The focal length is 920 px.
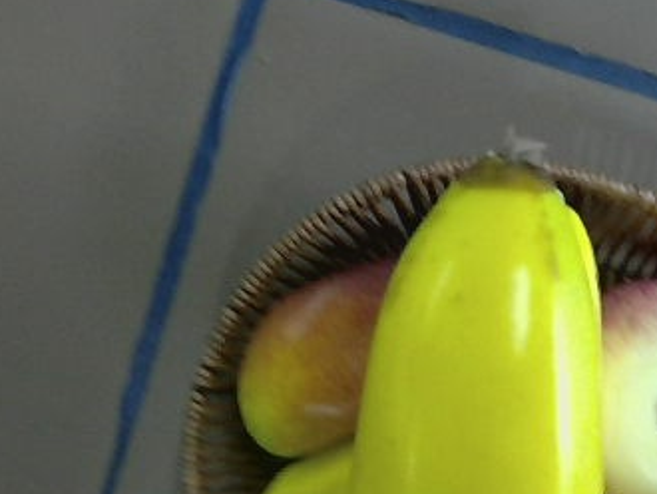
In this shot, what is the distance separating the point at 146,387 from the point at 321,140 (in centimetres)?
13.0

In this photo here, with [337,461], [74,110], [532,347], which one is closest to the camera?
[532,347]

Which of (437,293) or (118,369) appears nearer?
(437,293)

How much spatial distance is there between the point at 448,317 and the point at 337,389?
0.169 metres

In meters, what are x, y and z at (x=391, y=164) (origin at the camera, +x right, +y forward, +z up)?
(0.026, 0.379, 0.034)

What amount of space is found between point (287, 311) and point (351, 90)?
0.101m

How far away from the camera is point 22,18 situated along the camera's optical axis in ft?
1.286

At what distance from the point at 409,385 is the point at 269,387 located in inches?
6.96

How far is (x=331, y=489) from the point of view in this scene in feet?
1.079

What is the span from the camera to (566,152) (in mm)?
370

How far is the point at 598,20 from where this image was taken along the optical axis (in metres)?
0.362

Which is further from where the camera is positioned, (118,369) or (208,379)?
(118,369)

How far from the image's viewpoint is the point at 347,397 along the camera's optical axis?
0.323m

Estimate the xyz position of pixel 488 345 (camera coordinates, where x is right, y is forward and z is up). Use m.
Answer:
(0.027, 0.155, -0.016)

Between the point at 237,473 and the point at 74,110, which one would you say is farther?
the point at 74,110

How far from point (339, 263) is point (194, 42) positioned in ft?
0.369

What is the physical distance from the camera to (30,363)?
1.341ft

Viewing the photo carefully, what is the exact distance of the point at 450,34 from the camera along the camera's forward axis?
0.370 metres

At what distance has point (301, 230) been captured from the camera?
34.1 cm

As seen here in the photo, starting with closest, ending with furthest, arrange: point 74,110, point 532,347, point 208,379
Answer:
point 532,347, point 208,379, point 74,110

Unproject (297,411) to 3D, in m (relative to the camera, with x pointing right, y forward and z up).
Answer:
(-0.011, 0.328, -0.057)

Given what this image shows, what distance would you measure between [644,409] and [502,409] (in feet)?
0.549

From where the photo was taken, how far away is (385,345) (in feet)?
0.553
